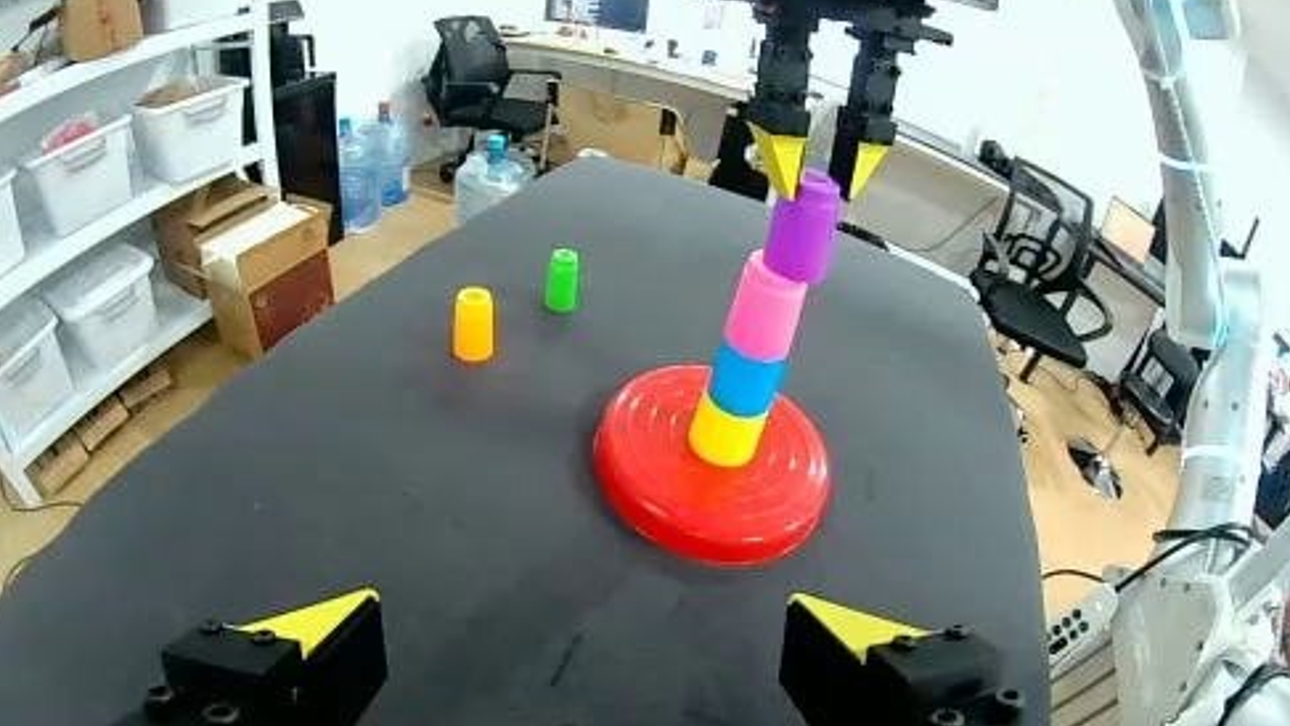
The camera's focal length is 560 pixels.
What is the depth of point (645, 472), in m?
0.374
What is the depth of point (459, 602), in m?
0.305
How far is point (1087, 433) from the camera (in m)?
1.962
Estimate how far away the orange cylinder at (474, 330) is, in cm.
48.0
